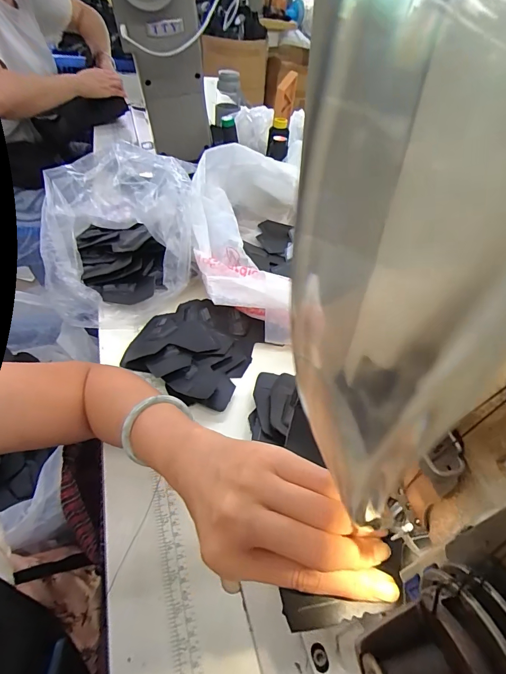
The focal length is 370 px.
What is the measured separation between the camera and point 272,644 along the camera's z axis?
1.020ft

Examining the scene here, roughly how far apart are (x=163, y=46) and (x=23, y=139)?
2.076 ft

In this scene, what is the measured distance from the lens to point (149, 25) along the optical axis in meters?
0.698

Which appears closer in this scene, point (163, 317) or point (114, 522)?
point (114, 522)

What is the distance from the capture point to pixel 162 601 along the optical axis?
0.325 meters

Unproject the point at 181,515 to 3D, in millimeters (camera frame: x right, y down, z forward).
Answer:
(-72, 181, 376)

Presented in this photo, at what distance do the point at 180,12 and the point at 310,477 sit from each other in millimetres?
853

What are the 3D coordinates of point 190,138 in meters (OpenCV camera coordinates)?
(-0.159, -0.502, 0.942)

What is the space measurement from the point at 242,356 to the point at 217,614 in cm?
29.7

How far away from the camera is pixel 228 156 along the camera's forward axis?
65.0cm

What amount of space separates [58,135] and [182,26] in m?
0.602

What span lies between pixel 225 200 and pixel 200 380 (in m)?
0.338

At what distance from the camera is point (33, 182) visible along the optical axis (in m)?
1.148

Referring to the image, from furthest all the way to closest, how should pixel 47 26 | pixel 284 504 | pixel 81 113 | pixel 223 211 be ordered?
pixel 47 26 → pixel 81 113 → pixel 223 211 → pixel 284 504

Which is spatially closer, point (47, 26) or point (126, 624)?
point (126, 624)

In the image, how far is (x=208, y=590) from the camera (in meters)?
0.336

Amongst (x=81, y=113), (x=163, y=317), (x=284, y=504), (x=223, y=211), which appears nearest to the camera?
(x=284, y=504)

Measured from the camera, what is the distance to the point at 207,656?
30.5 cm

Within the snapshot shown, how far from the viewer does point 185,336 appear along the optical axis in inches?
20.17

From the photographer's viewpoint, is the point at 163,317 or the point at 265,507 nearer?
the point at 265,507

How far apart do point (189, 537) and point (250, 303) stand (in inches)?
11.68

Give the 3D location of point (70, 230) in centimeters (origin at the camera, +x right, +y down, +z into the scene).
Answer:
(-27.6, -16.0, 56.1)

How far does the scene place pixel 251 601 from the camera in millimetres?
332
